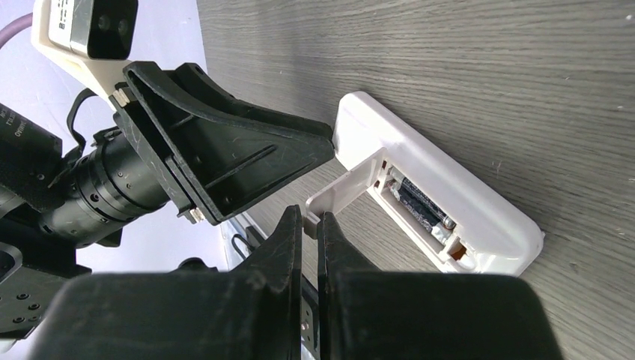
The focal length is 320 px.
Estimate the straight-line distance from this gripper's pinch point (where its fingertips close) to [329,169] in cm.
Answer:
11.7

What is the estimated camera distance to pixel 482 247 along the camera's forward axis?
131 millimetres

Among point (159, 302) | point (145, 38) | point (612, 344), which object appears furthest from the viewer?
point (145, 38)

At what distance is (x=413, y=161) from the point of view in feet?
0.513

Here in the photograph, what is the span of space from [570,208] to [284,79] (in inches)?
9.31

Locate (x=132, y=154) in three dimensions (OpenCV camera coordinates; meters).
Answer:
(-0.117, -0.017, 0.201)

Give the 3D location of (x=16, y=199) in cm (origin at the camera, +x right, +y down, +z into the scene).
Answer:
(-17.9, 1.1, 18.9)

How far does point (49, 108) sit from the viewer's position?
1.575 feet

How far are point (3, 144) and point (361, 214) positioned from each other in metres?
0.219

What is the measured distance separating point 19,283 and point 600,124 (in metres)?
0.315

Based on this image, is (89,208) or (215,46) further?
(215,46)

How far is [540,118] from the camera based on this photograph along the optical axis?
12.1 cm

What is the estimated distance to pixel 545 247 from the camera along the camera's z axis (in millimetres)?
130

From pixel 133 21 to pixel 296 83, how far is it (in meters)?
0.123

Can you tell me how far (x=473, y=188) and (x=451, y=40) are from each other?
0.218ft

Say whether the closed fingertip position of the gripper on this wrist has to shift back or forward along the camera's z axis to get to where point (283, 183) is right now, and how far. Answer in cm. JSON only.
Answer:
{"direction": "forward", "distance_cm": 5.0}

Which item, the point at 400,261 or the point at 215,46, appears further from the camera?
the point at 215,46

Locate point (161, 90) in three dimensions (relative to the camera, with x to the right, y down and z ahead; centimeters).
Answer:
(-8.3, -4.7, 16.9)

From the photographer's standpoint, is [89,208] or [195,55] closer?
[89,208]

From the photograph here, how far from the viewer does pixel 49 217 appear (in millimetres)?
214

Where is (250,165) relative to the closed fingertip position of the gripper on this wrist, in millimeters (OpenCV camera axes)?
(-38, -26, 44)

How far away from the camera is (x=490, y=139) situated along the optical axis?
0.140m

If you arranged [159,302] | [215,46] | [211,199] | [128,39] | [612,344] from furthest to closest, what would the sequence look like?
[215,46] → [128,39] → [211,199] → [612,344] → [159,302]

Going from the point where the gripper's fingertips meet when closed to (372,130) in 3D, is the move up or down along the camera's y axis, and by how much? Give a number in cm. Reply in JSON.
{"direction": "up", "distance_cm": 4.5}

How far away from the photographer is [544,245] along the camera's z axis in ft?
0.429

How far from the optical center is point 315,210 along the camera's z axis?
140 millimetres

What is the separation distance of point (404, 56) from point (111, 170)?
189mm
